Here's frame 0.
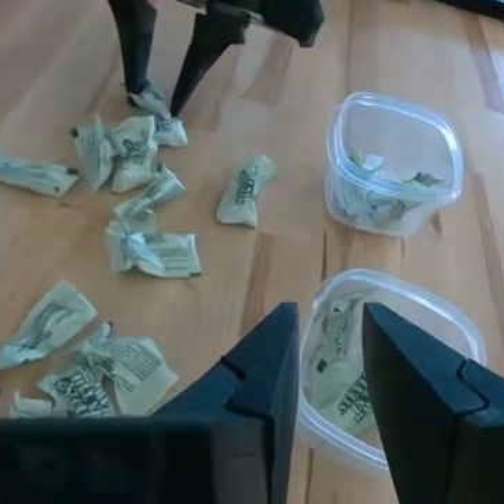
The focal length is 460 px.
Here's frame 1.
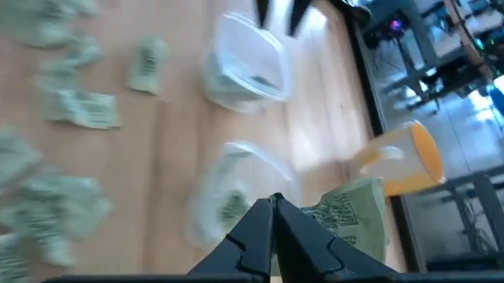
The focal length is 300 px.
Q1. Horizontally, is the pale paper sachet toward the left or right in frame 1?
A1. Left

